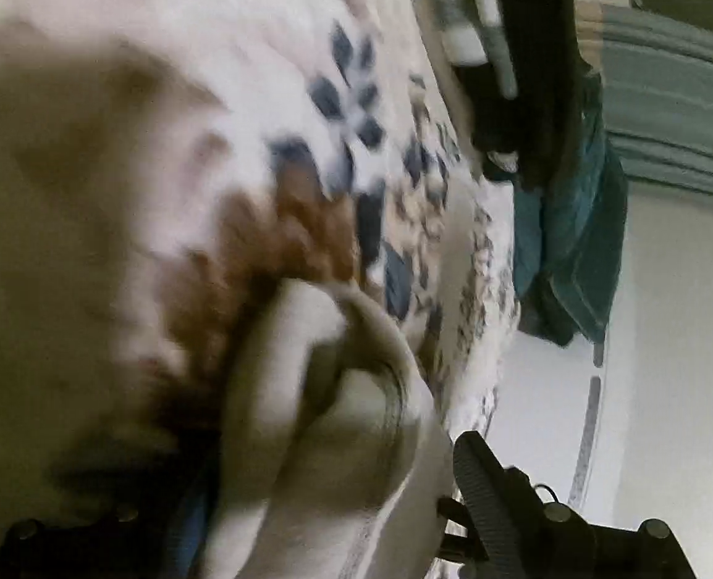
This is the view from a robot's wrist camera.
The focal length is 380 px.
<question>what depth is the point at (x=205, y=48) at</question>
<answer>about 10.2 centimetres</answer>
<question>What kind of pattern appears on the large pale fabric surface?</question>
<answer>A floral and leaf print</answer>
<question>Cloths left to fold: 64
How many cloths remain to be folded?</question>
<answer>There are 64 cloths left to fold.</answer>
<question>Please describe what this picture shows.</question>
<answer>The picture, which appears turned on its side, shows a pale cloth near black gripper fingers over a patterned fabric surface, with teal fabric and a pale wall beyond.</answer>
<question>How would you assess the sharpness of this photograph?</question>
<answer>The photograph is rather soft and blurry, particularly in the area nearest the camera.</answer>
